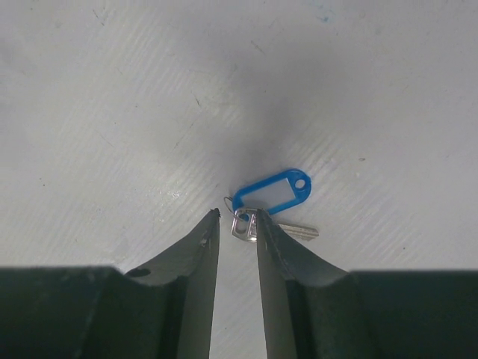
which way from the blue tag at 272,191 are the jaws in the image, right or left?
Answer: left
Is the gripper's fingertip position past the blade at 300,232 after moving 0.021 m forward? True or false?
Answer: true
Which horizontal side of the robot's hand does the blade at 300,232 occupy in the photo?
Answer: right
